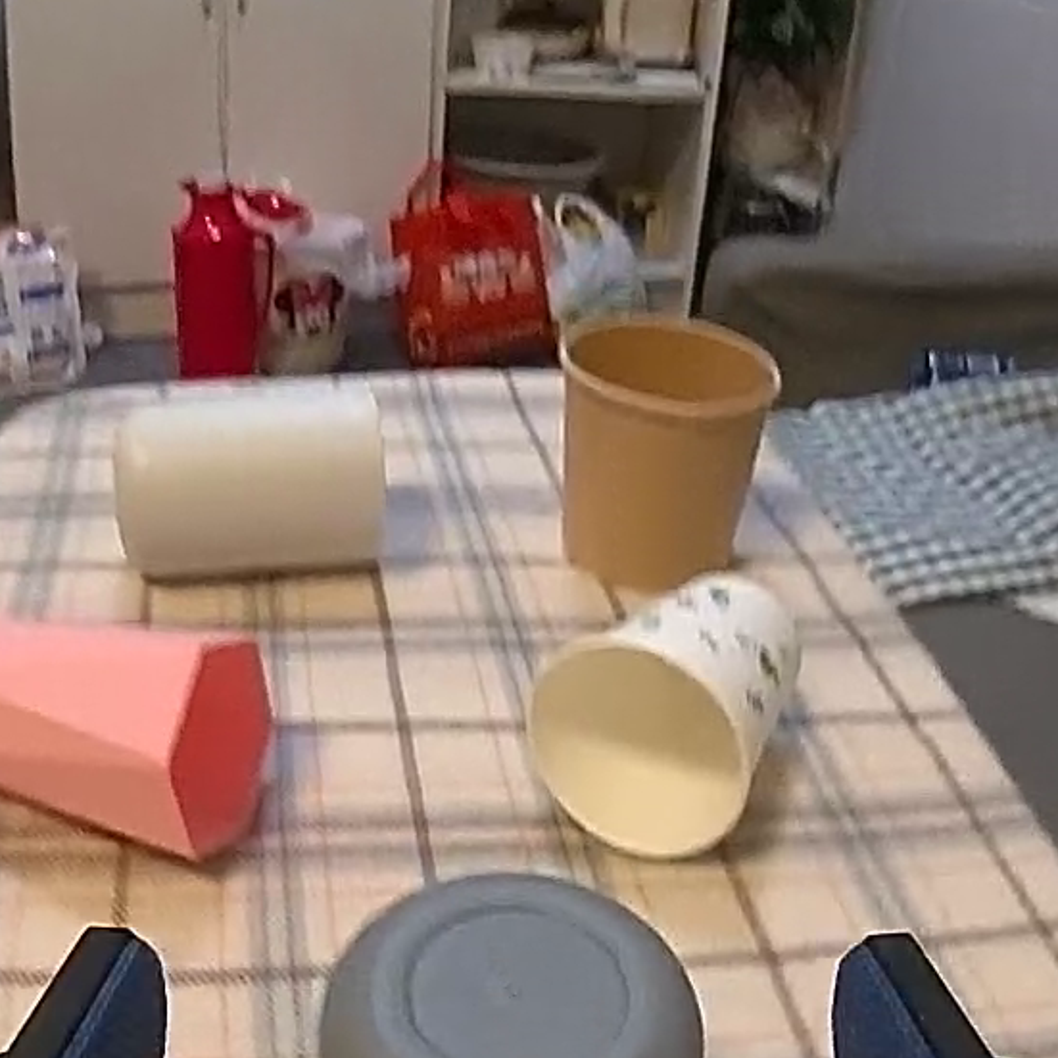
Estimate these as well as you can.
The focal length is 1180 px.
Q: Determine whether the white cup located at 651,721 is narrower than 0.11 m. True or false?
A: True.
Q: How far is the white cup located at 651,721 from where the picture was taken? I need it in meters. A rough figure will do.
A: 0.35 m.
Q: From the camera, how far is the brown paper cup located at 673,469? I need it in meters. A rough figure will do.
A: 0.44 m.
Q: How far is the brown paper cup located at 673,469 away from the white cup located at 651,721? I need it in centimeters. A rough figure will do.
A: 13 cm.
